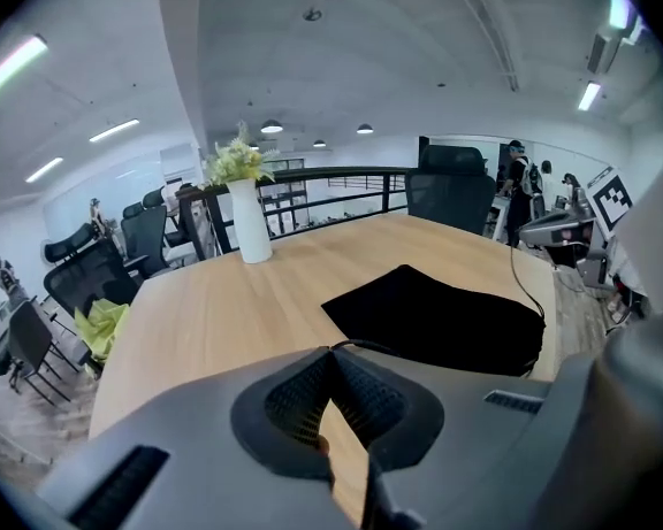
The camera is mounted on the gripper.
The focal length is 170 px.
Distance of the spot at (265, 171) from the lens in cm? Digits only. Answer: 45.3
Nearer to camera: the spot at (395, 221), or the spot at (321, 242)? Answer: spot at (321, 242)
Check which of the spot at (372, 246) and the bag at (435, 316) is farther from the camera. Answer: spot at (372, 246)
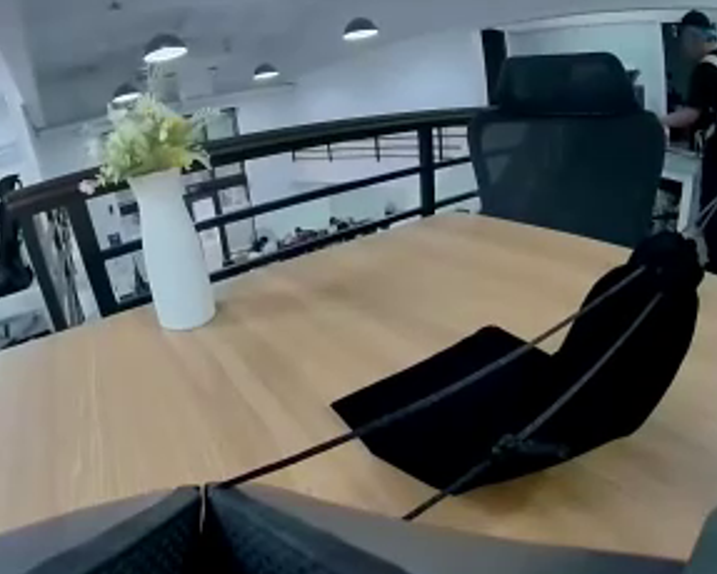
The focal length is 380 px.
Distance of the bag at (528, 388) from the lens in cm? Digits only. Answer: 38.9
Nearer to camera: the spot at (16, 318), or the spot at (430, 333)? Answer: spot at (430, 333)
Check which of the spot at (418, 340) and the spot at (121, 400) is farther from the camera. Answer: spot at (418, 340)
